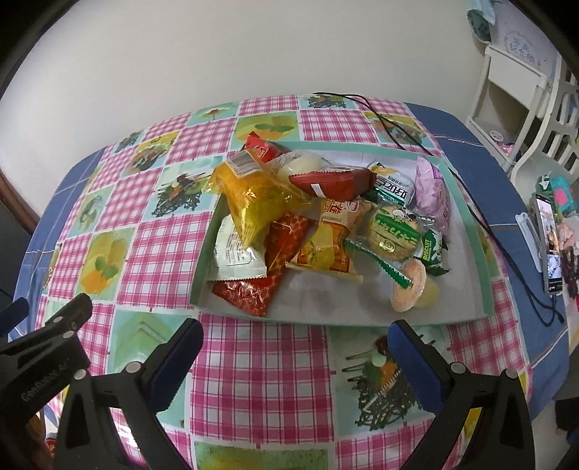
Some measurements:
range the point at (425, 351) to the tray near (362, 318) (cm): 11.8
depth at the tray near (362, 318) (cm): 18.7
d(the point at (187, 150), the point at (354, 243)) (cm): 33.2
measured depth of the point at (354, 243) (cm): 18.6
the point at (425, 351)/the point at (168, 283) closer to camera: point at (425, 351)
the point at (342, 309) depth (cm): 19.2
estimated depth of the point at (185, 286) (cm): 21.5
